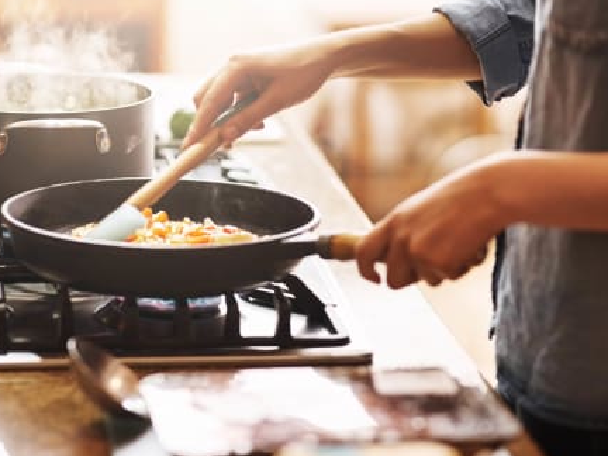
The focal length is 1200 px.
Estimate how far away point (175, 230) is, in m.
1.411
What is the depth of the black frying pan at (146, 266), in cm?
122.9
